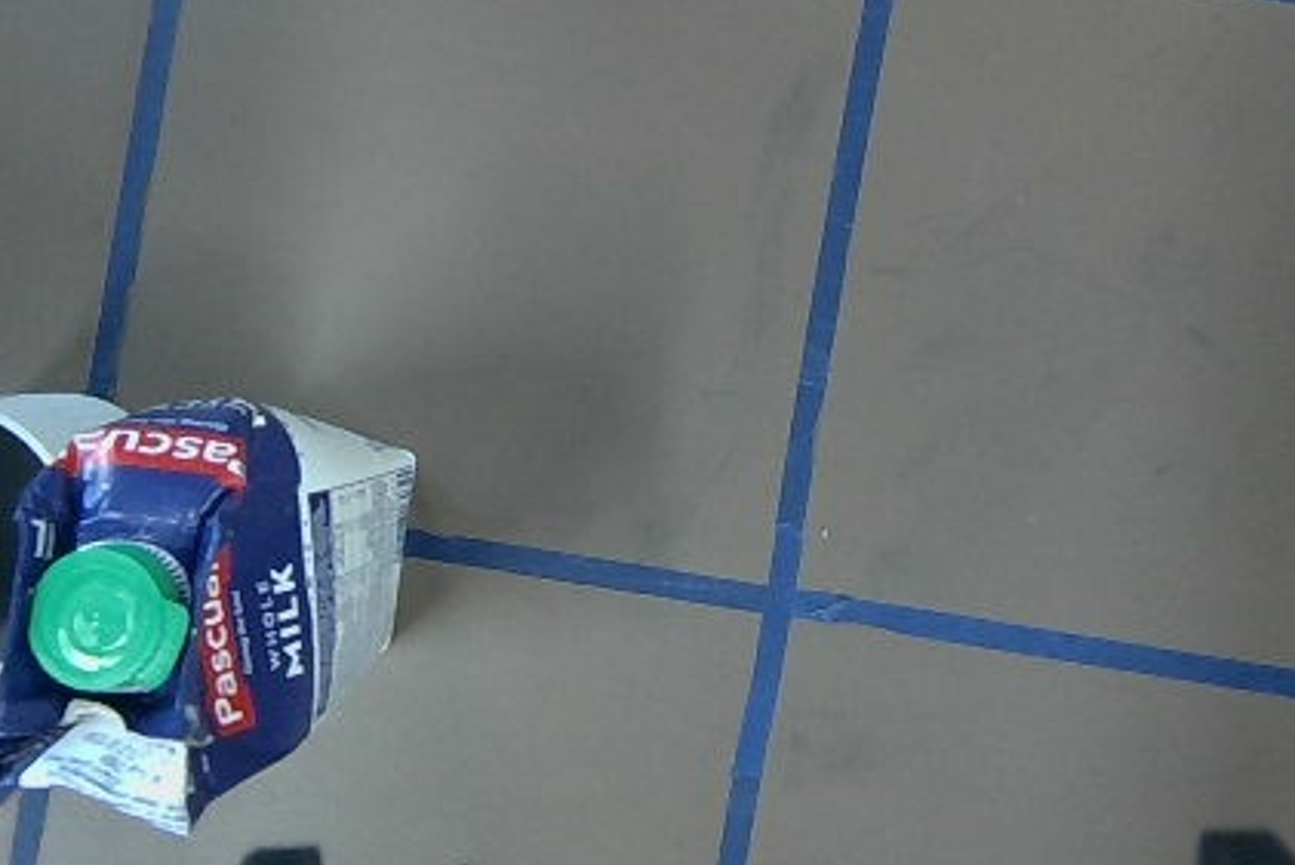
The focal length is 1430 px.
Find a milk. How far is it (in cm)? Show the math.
Pixel: (179, 620)
Opposite edges: (134, 815), (251, 404)
Span in pixels = √((251 - 134)² + (815 - 404)²) = 427 px
Physical span ≈ 9.1 cm
Depth = focal length × physical span / span in pixels = 1430 × 9.1 / 427 = 30.5 cm
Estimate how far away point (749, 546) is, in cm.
49.6
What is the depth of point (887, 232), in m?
0.49
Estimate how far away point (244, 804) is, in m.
0.50
